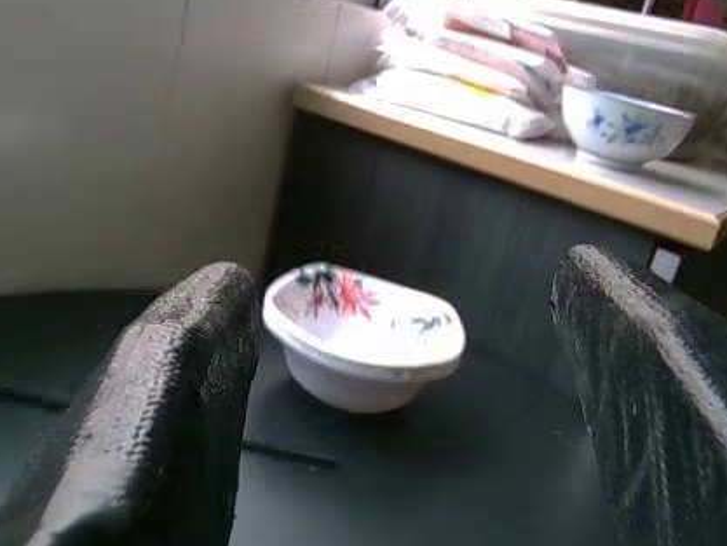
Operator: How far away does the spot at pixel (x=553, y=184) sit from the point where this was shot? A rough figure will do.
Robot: 0.58 metres
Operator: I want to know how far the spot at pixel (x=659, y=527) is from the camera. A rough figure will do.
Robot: 0.07 metres
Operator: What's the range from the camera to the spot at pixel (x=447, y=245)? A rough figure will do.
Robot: 0.65 metres
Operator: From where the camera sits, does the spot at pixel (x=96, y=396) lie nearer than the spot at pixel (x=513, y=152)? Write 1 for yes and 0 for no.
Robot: 1
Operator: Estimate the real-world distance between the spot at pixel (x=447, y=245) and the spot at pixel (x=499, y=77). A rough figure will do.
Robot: 0.18 metres
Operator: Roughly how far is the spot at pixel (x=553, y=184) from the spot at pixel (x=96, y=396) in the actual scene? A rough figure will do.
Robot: 0.55 metres
